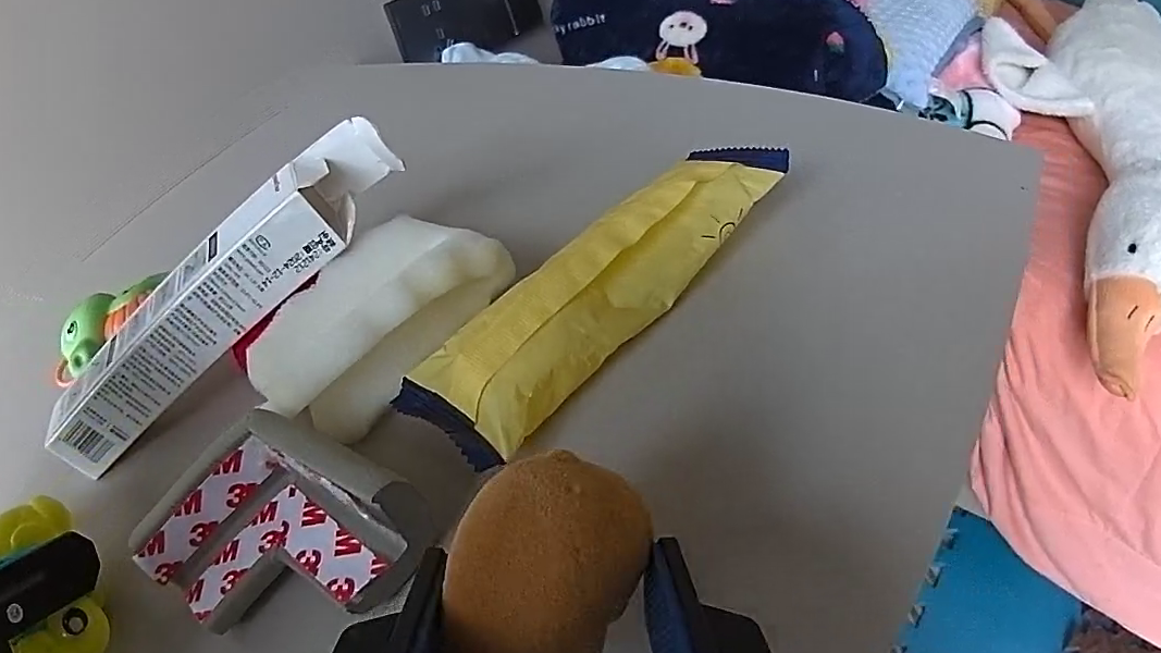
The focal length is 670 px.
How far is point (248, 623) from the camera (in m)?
0.16
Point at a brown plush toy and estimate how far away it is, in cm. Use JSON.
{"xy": [547, 557], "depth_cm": 10.6}
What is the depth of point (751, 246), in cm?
21.2
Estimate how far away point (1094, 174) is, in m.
0.58
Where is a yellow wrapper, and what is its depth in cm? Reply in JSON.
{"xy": [547, 336], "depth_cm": 17.5}
